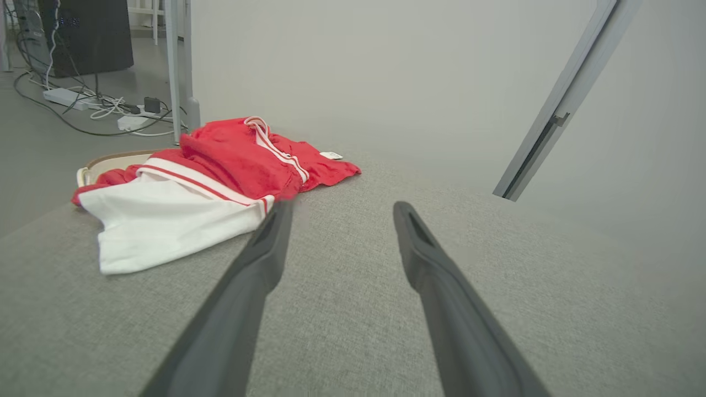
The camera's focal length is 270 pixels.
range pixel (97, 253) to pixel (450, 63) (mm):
714
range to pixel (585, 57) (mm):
572
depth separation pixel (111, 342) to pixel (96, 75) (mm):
1237
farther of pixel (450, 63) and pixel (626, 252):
pixel (450, 63)
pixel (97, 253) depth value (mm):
203
